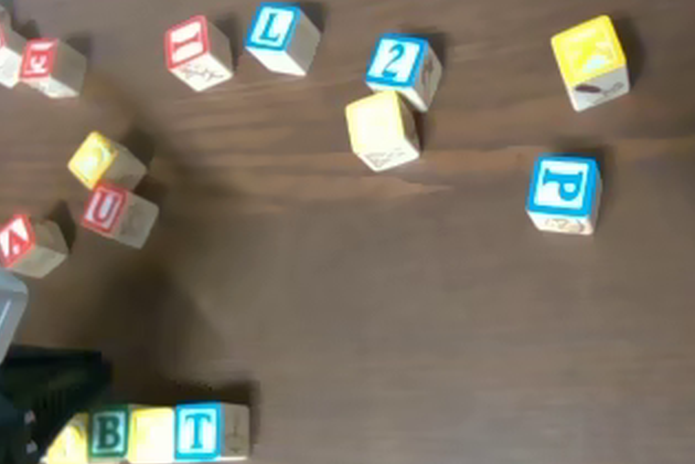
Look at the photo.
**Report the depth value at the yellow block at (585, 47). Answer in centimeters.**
35.3

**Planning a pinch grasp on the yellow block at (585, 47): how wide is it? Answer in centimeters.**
2.9

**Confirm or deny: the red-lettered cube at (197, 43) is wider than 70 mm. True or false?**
False

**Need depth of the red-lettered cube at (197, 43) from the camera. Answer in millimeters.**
445

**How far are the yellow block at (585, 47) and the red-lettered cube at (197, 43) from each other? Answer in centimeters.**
23.8

